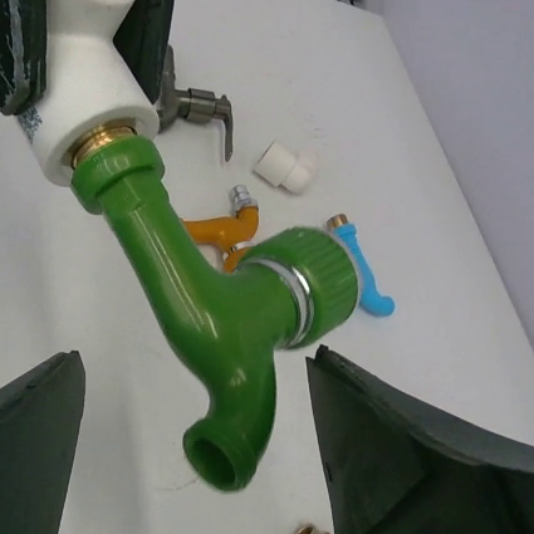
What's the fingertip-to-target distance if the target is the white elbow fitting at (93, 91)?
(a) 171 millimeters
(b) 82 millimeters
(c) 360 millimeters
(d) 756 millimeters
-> b
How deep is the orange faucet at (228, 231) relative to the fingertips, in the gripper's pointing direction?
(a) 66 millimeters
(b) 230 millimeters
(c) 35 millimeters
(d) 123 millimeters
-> b
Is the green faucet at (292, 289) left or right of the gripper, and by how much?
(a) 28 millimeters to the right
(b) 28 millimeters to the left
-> a
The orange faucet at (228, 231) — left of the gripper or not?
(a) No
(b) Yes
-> a
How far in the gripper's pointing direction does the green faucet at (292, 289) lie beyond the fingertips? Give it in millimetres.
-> 12 millimeters
